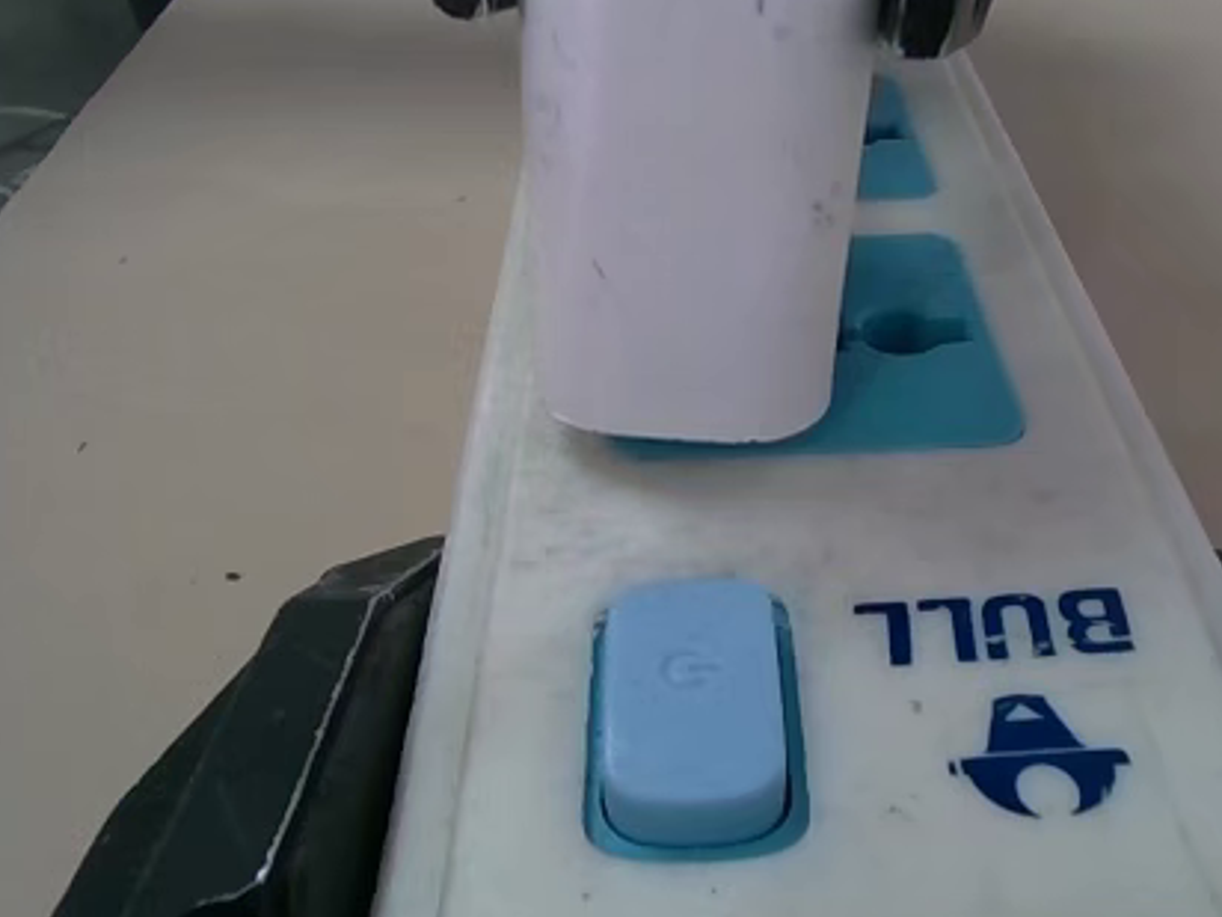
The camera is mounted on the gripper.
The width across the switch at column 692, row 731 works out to 1 centimetre.
